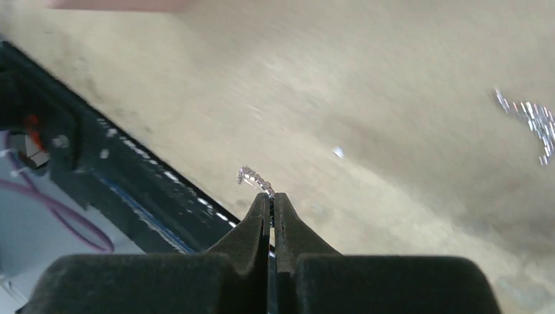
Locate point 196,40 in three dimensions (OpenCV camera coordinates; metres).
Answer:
(-0.053, -0.077, 0.208)

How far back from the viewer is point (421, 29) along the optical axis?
0.15 m

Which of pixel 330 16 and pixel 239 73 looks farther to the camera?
pixel 239 73

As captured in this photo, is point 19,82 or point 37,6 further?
point 19,82

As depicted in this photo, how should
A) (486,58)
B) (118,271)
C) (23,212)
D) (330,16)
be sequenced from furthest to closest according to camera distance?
(23,212), (330,16), (486,58), (118,271)

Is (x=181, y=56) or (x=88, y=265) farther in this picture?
(x=181, y=56)

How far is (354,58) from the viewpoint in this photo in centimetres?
16.5

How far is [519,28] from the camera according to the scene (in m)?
0.13

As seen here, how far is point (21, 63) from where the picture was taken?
0.31 metres

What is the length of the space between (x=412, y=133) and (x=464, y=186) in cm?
3.8

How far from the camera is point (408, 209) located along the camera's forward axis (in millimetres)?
178

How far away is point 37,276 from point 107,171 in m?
0.36

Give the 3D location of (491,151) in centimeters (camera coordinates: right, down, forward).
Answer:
(10.2, -0.2, 14.9)

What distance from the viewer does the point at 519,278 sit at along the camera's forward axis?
0.530ft

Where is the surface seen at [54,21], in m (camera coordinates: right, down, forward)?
(-0.195, -0.118, 0.273)

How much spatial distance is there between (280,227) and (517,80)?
0.12 m

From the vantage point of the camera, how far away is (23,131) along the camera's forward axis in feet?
1.10

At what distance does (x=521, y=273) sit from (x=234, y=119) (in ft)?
0.61

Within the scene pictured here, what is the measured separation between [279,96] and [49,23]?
0.23 metres

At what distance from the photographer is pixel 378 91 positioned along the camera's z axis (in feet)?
0.54

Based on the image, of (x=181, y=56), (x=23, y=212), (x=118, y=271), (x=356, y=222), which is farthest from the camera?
(x=23, y=212)

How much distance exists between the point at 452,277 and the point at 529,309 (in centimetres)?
19.0

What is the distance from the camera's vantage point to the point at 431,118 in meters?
0.16
